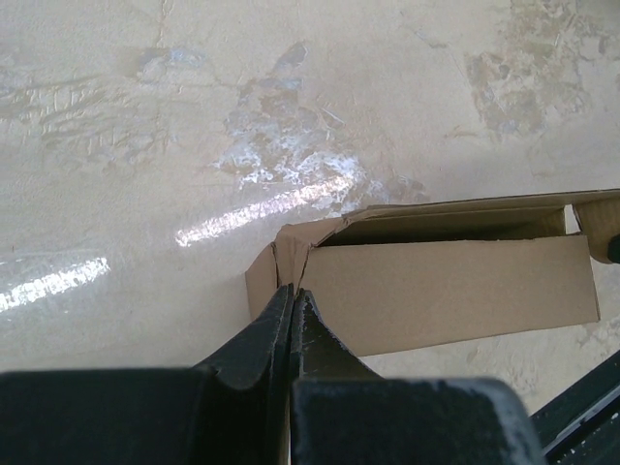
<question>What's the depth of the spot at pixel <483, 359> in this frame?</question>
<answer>approximately 29.4 centimeters</answer>
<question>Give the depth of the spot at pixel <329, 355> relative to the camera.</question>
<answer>approximately 8.4 centimeters</answer>
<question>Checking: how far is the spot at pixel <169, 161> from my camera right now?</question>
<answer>approximately 24.0 centimeters</answer>
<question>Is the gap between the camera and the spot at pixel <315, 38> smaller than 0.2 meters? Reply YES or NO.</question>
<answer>NO</answer>
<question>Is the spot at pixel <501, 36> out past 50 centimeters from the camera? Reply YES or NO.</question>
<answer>NO</answer>
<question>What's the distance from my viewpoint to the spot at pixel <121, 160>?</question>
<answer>approximately 23.2 centimeters</answer>
